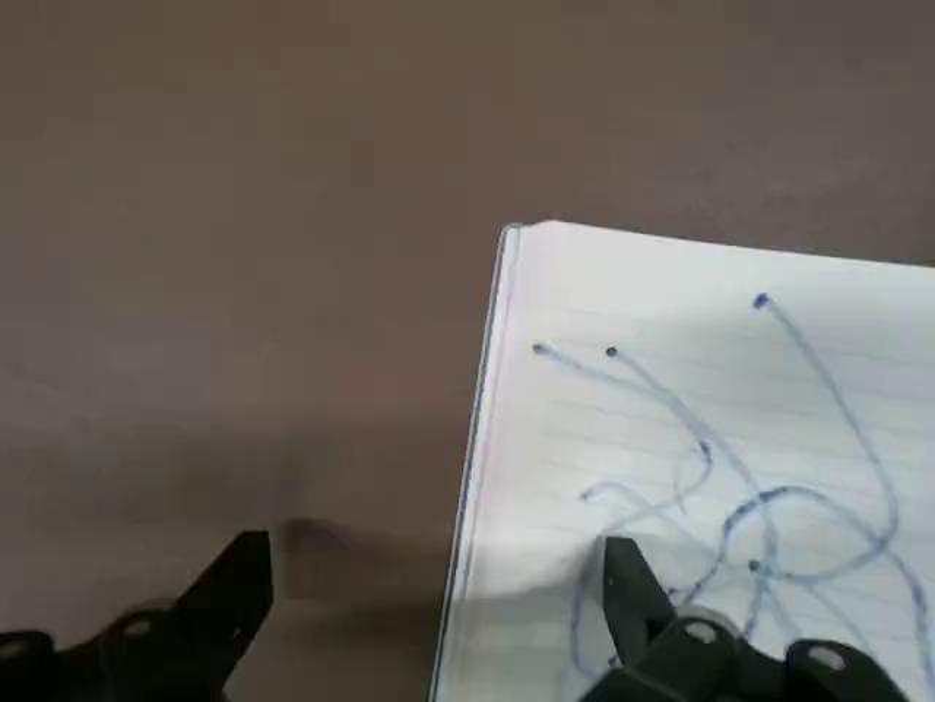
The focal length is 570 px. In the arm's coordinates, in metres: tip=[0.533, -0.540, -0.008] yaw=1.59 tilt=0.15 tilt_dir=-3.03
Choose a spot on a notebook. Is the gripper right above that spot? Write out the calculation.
Notebook: at (722, 405)
Going straight down, the gripper lands at: (440, 543)
Error right in the image ≈ 0.073 m
Error up in the image ≈ 0.039 m
Image right, in the arm's axes = (cos(yaw), sin(yaw)) = (cos(1.59), sin(1.59)) = (-0.019, 1.000)
Image up, in the arm's axes = (-sin(yaw), cos(yaw)) = (-1.000, -0.019)
Move = error right × image right + error up × image up = 0.073 × (-0.019, 1.000) + 0.039 × (-1.000, -0.019) = (-0.040, 0.072) m
Goal = tip + move = (0.533, -0.540) + (-0.040, 0.072) = (0.493, -0.468) m
Length of the move = √((-0.040)² + 0.072²) = 0.082 m
Lined up (within 0.02 m)? 0.082 ≥ 0.02, so no
